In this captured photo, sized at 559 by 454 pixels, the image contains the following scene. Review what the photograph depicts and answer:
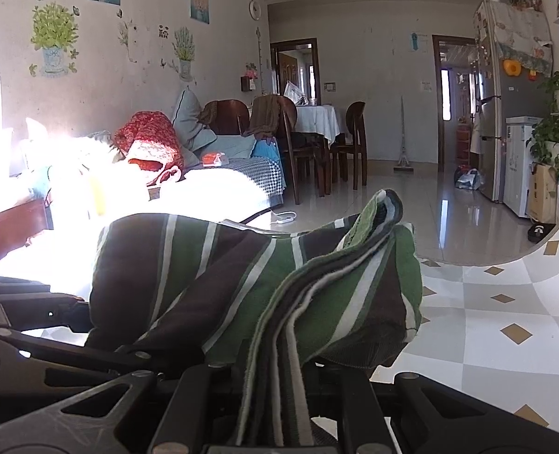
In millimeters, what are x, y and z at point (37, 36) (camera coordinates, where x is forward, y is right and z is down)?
(1237, -1202, -1025)

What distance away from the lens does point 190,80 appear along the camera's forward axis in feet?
8.330

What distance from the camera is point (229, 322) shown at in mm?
157

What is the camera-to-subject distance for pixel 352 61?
4.466 m

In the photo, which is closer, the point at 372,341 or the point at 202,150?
the point at 372,341

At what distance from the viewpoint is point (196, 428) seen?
5.9 cm

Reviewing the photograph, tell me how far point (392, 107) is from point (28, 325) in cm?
500.2

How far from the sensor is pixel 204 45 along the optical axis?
8.745 ft

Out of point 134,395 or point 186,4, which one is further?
point 186,4

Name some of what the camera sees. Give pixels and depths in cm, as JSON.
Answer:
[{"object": "garment", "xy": [250, 281], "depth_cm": 17.0}, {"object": "fridge", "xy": [501, 109], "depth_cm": 234.4}, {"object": "tablecloth", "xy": [547, 341], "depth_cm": 38.0}]

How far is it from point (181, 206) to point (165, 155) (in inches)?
20.59

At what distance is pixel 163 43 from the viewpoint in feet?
7.189

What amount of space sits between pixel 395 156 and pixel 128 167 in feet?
13.841

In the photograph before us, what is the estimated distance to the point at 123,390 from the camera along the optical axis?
0.073 m

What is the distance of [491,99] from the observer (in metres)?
2.465

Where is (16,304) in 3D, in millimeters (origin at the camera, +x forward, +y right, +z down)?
(134, -132, 35)

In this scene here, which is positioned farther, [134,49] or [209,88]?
[209,88]

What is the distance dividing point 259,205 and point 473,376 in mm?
1929
